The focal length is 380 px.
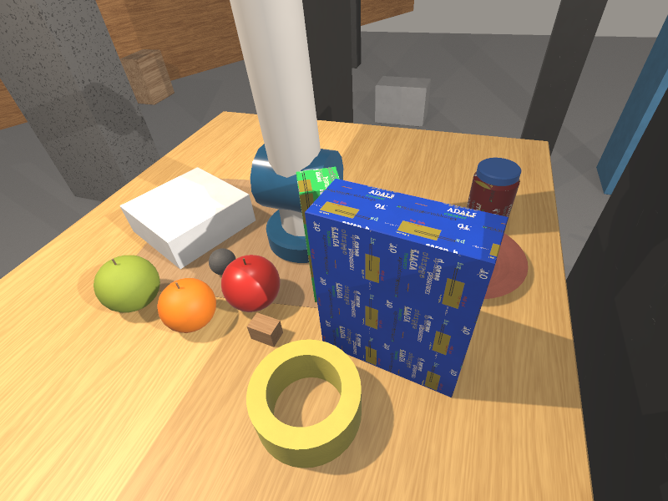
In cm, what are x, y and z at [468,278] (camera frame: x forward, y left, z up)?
(28.9, -10.3, -2.2)

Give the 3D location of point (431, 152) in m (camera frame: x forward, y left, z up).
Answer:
(0.803, -0.208, 0.210)

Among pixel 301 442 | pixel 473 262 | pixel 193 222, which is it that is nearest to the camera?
pixel 473 262

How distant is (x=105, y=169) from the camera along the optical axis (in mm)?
1881

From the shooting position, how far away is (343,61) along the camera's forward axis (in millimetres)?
1911

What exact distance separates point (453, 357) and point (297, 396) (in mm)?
177

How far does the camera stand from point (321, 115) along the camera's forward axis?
1771 mm

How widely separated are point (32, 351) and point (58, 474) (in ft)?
0.60

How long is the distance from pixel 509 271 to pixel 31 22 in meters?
1.90

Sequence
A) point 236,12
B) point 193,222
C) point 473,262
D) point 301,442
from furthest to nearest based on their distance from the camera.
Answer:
point 193,222
point 236,12
point 301,442
point 473,262

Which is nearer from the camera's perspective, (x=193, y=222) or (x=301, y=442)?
(x=301, y=442)

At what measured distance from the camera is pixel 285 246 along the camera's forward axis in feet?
1.82

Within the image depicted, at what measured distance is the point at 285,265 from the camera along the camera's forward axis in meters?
0.57

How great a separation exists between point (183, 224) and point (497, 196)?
18.72 inches

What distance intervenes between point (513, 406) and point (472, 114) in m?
2.61

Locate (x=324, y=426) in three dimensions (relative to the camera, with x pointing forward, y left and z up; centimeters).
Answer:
(34.6, 0.9, -16.2)

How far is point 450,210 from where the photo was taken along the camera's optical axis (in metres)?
0.32

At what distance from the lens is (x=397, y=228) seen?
303 millimetres

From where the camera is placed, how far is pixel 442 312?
1.073ft

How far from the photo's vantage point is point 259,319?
0.47 metres

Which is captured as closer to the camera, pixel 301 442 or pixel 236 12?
pixel 301 442

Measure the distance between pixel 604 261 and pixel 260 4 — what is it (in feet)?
2.77

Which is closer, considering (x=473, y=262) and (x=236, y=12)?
(x=473, y=262)
